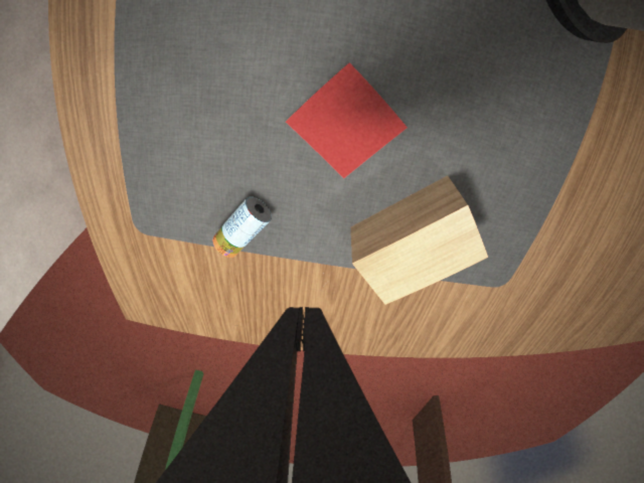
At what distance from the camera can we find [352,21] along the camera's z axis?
16.6 cm

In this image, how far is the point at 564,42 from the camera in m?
0.150

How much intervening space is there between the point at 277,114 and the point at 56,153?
509mm

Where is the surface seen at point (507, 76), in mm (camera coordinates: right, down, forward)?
(134, -119, 175)

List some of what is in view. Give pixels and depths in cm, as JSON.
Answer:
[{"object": "battery", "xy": [242, 226], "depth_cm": 23.4}, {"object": "block", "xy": [417, 242], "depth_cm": 20.8}, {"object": "tile", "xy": [346, 121], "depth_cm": 20.6}]

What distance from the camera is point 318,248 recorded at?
275 millimetres

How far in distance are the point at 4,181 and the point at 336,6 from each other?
1.729 ft

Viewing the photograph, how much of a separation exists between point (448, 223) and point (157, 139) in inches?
9.06

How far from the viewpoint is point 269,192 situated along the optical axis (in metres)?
0.244

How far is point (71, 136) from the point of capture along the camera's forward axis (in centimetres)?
21.3

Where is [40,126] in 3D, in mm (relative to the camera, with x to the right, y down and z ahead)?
(-486, -199, 355)

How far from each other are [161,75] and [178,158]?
0.227ft

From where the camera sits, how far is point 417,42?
17.1cm

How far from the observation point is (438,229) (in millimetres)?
201

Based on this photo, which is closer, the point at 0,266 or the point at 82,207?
the point at 82,207

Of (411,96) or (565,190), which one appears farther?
(565,190)

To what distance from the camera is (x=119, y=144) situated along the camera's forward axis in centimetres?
22.0

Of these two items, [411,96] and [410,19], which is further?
[411,96]
